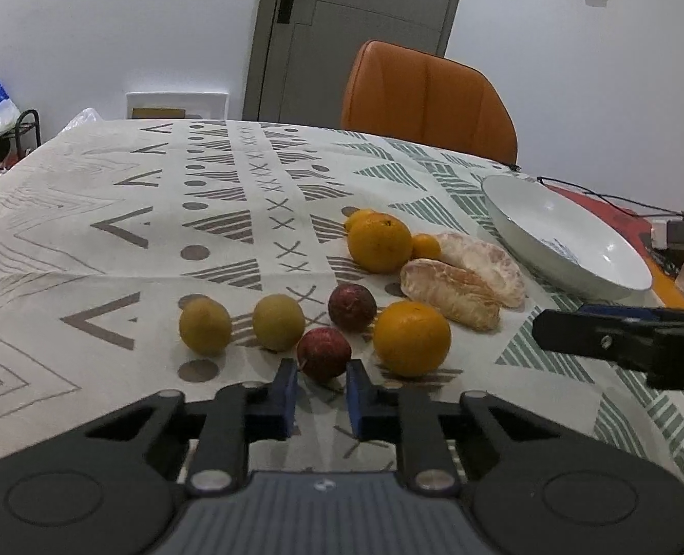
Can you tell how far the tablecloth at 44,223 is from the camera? About 21.1 cm.
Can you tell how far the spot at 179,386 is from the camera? About 15.2 cm.
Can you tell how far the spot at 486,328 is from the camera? About 22.9 cm.
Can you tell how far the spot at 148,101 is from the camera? About 136.3 cm.
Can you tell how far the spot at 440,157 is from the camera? About 53.4 cm.
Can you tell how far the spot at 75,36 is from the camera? About 109.0 cm.
